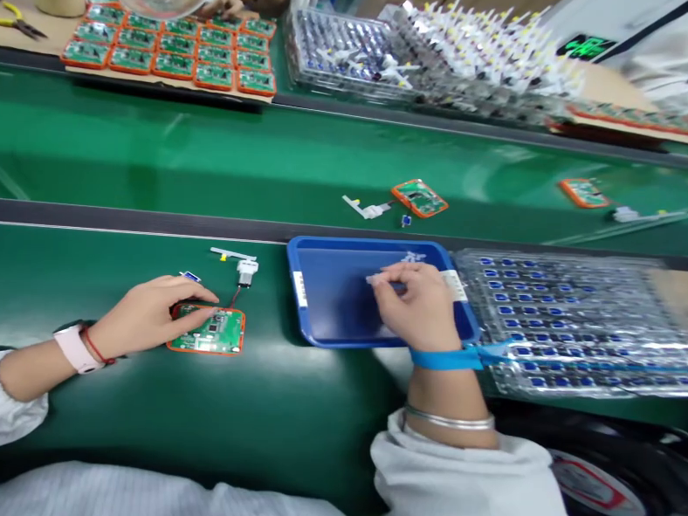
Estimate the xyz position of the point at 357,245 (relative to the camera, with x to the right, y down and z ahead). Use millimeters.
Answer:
(14, -21, 397)

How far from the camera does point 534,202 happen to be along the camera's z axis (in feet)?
6.096

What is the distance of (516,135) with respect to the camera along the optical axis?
824 mm

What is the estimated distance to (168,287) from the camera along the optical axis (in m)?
0.203

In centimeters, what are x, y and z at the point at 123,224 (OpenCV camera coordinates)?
(-22.2, -5.5, 23.6)

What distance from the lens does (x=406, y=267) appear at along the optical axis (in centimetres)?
37.6

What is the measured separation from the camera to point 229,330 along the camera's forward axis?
259mm

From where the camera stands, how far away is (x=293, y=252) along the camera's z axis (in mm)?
330

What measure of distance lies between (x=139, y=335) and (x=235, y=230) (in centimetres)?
19.2

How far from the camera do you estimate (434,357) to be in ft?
1.006

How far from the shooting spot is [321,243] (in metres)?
0.367

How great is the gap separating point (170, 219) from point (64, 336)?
0.190 m

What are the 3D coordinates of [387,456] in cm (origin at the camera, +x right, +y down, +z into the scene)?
(3.9, 23.6, 27.8)

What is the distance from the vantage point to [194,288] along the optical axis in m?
0.223

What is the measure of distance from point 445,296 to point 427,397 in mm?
125

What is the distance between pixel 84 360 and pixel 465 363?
323mm
